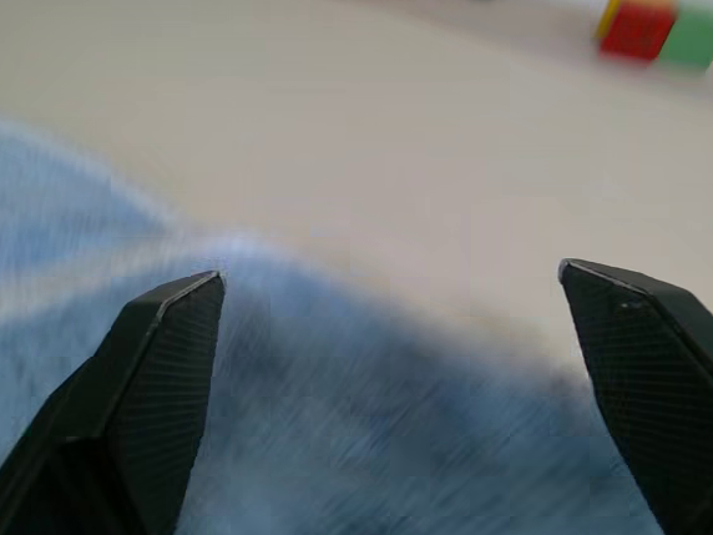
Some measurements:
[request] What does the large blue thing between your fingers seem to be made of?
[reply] Soft fabric, possibly denim
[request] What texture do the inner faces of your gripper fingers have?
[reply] They are covered in fine parallel ridges.
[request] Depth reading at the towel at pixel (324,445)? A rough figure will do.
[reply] 4 inches
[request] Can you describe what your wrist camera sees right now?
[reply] Your two black gripper fingers are open over a blurry piece of blue cloth lying on a pale, plain surface. In the top right corner there is a blocky object with red, green and yellow parts, partly cut off by the edge of the view.
